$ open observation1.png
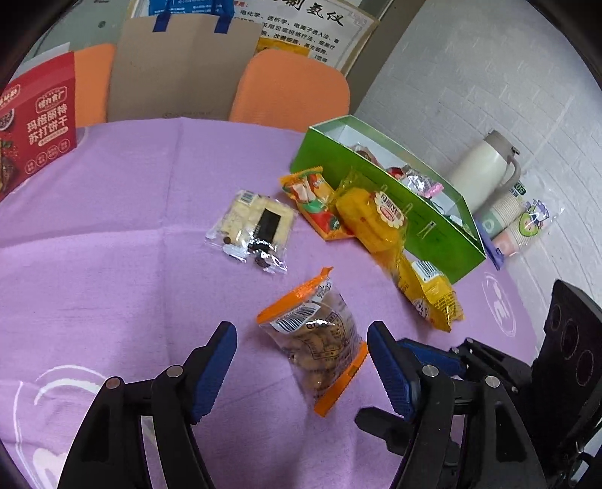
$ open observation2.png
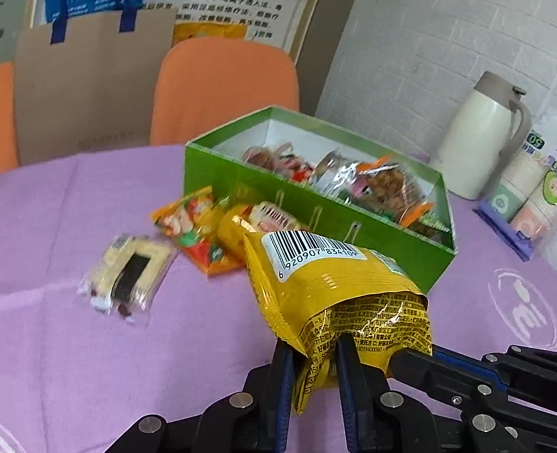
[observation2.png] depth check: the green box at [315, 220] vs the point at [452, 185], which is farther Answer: The point at [452, 185]
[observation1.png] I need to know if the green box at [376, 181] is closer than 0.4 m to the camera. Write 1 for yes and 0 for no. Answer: 1
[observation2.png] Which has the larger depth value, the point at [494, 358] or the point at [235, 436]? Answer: The point at [494, 358]
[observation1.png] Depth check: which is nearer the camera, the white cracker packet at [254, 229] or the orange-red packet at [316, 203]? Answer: The white cracker packet
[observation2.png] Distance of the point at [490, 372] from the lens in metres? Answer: 0.099 m
